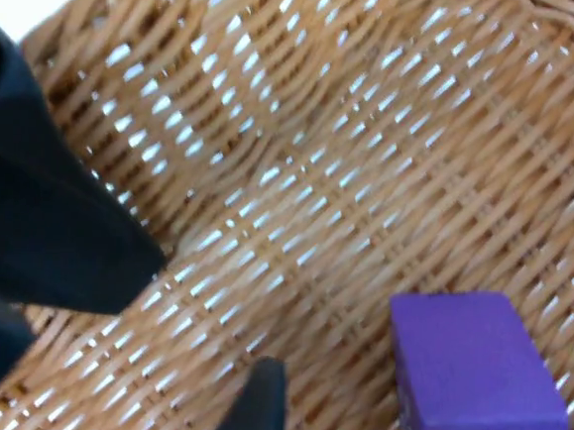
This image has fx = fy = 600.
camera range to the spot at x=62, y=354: 17.1cm
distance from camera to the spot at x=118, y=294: 15.4cm
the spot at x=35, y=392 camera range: 17.0cm
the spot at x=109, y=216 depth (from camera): 14.6cm
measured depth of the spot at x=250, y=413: 9.0cm
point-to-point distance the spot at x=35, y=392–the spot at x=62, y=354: 1.3cm
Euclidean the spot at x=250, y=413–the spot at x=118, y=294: 7.6cm
